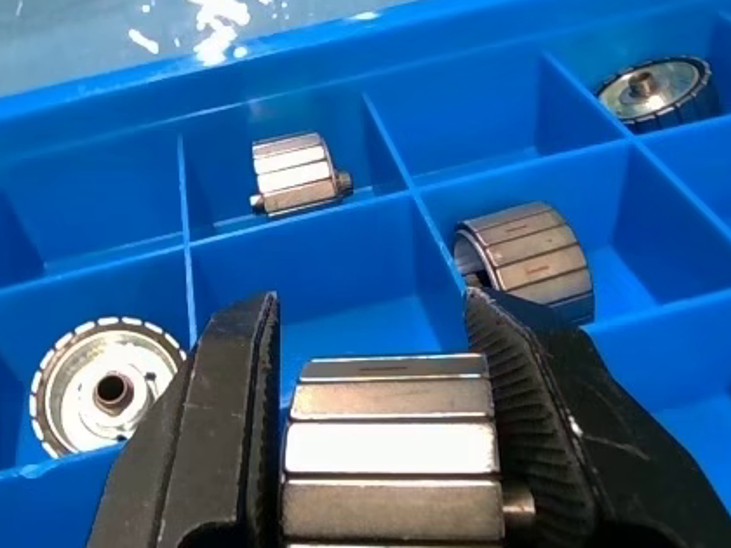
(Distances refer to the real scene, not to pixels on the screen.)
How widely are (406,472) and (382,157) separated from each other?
12.4 centimetres

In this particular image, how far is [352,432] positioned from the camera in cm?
7.8

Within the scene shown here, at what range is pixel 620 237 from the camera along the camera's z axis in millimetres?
185

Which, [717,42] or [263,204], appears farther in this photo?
[717,42]

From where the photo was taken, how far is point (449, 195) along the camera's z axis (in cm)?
16.6

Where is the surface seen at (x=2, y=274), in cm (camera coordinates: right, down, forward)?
(-9.5, 0.0, 17.2)

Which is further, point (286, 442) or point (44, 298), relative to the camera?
point (44, 298)

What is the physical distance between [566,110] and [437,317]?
0.07 meters

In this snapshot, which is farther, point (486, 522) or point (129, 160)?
point (129, 160)

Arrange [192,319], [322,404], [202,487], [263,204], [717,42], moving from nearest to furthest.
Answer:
[202,487], [322,404], [192,319], [263,204], [717,42]

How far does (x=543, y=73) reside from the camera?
203 mm

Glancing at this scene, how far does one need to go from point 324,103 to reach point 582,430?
142 millimetres

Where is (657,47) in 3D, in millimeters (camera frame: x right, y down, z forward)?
(86, -67, 210)

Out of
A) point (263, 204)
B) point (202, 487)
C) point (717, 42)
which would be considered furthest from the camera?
point (717, 42)

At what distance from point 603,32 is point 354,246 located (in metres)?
0.10

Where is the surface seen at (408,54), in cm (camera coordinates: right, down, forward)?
(1.2, -6.1, 19.2)

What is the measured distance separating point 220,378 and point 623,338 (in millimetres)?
93

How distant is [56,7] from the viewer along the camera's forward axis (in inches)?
15.14

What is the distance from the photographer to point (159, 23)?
1.162 ft

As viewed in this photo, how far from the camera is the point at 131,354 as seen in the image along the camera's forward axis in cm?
15.3

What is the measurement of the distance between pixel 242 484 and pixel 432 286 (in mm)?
108

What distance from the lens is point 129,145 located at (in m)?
0.18

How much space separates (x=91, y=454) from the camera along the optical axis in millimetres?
124
